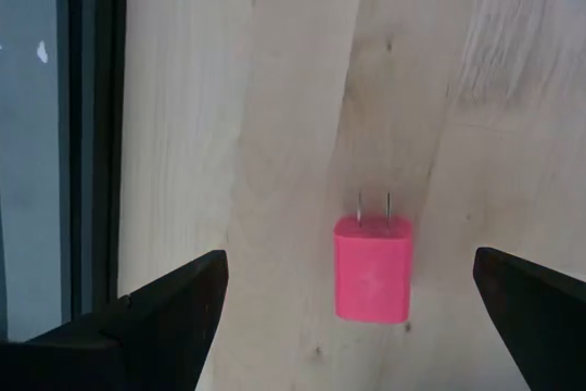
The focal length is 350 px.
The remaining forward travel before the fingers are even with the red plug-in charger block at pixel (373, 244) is 3.1 cm.
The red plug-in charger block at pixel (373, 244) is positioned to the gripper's right.
